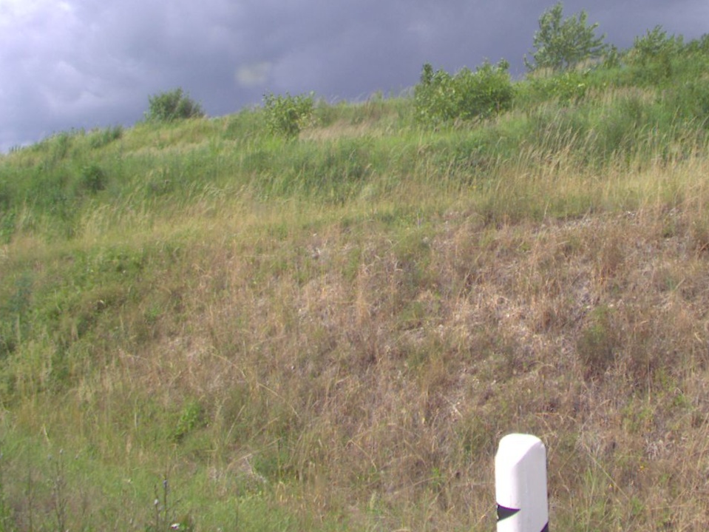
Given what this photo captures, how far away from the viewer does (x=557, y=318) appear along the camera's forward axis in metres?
6.12

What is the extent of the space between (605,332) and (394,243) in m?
3.15

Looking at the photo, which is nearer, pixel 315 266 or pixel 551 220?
pixel 551 220

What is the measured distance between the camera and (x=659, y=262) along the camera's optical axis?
6076 mm

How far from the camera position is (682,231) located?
6.45 meters

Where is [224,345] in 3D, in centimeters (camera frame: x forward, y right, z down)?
(778, -133, 78)

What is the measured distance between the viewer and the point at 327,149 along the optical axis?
19701 millimetres

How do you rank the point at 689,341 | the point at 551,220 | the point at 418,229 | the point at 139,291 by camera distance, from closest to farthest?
the point at 689,341, the point at 551,220, the point at 418,229, the point at 139,291

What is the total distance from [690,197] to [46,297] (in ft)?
27.6

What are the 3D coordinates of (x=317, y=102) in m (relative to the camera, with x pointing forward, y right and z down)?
(26.45, -1.32, -5.74)

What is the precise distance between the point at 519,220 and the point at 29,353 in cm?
573

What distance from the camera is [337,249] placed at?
864 centimetres

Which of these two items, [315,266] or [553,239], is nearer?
[553,239]

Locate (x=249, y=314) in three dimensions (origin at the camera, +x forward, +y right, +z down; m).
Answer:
(8.16, -1.13, 0.51)

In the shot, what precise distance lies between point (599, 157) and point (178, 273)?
8661mm

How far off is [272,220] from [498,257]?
16.3 ft

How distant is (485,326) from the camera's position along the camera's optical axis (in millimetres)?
6517

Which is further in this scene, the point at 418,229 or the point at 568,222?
the point at 418,229

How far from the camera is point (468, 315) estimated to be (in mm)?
6625

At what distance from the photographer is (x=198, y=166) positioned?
21.2 metres

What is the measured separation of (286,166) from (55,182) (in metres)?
9.56

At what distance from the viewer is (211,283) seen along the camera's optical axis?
29.9 ft

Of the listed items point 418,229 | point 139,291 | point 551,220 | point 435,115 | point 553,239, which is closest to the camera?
point 553,239
